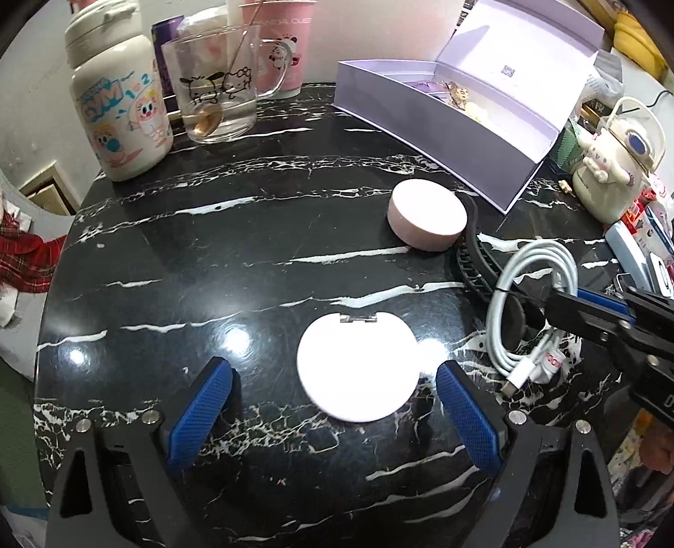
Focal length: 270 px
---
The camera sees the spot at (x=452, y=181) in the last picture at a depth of 21.0 cm.
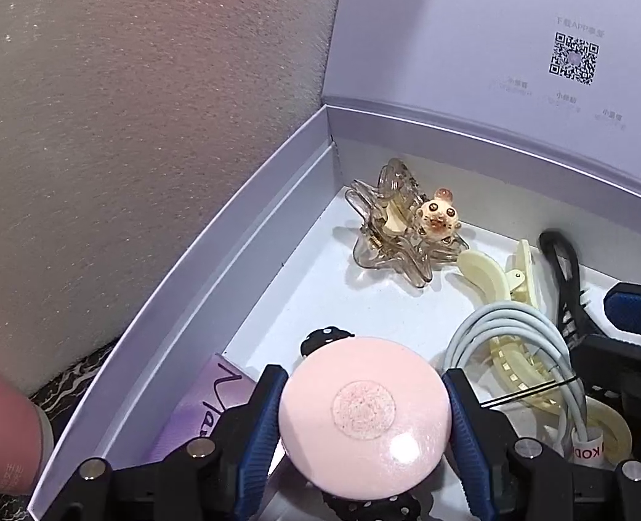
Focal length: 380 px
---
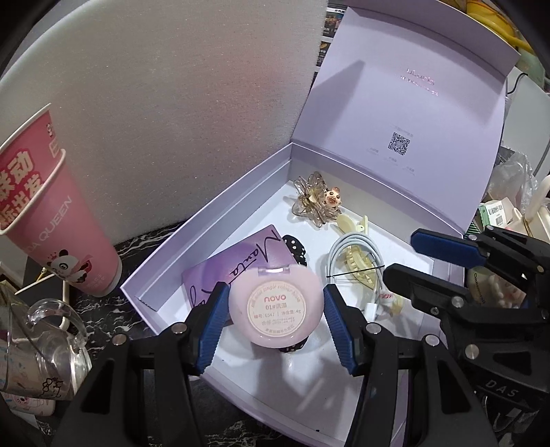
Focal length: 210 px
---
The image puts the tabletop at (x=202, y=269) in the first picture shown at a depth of 14.1 cm.
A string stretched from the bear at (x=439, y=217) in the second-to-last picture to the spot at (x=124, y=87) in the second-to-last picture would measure 13.7 cm.
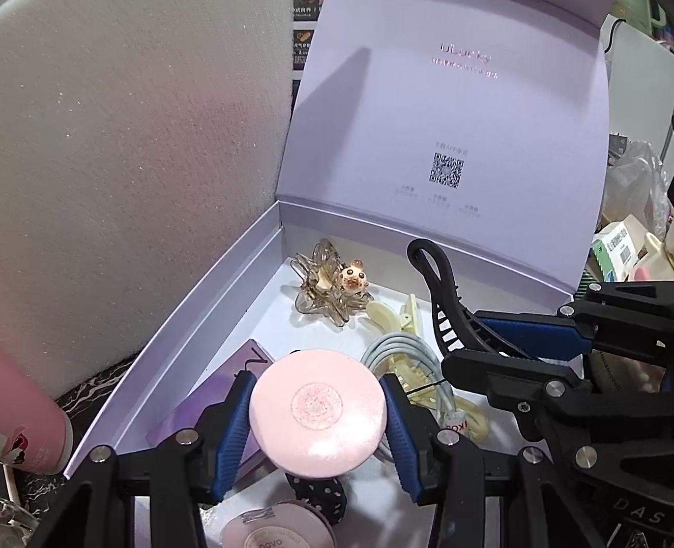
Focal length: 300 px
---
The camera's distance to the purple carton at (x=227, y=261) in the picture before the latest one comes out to 16.1 cm.
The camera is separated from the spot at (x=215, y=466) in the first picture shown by 8.8 cm.
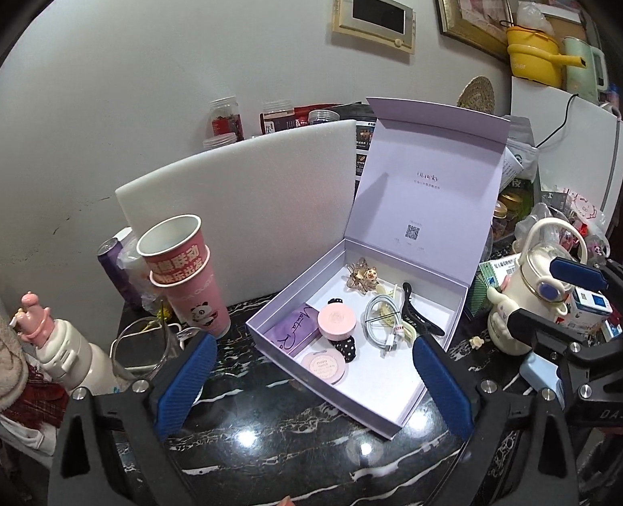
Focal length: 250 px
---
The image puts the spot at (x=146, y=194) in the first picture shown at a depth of 17.3 cm.
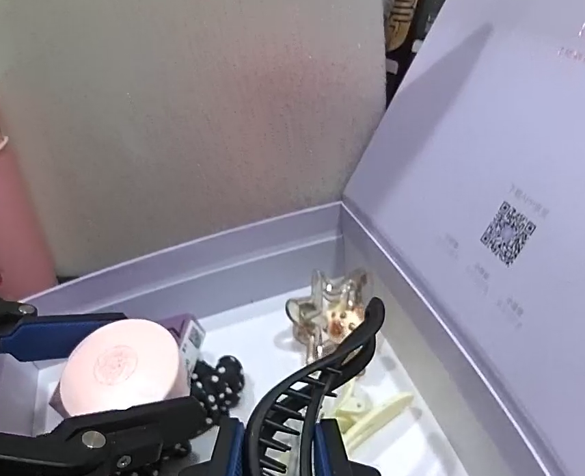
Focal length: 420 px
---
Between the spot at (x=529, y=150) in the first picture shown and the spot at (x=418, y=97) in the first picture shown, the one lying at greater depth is the spot at (x=529, y=150) in the first picture shown.
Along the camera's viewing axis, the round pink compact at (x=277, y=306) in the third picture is 11.0 cm out.
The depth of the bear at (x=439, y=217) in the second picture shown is 15.2 cm.
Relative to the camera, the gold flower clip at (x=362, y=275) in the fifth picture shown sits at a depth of 39.2 cm.
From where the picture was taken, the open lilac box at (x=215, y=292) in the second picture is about 15.1 cm away.
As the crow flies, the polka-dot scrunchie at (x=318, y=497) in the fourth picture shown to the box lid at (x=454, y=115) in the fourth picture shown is 22.6 cm.
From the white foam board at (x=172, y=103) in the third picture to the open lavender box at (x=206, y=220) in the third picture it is 10.2 cm.
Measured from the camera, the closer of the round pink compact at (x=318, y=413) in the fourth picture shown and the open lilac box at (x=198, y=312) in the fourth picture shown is the round pink compact.
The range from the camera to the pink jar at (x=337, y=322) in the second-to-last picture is 30.1 cm.
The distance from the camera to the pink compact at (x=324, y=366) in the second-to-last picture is 28.1 cm.
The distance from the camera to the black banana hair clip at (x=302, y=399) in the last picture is 12.3 cm.
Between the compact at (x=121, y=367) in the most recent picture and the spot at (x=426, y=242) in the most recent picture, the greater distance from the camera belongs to the spot at (x=426, y=242) in the most recent picture.
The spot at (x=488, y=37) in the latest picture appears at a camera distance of 16.7 cm.
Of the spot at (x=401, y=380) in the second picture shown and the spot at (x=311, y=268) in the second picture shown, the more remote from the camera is the spot at (x=311, y=268) in the second picture shown.
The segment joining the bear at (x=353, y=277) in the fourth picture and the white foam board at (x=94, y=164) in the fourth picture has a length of 16.6 cm.
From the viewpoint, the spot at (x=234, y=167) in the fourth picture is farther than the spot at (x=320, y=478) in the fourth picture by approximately 9.2 cm.
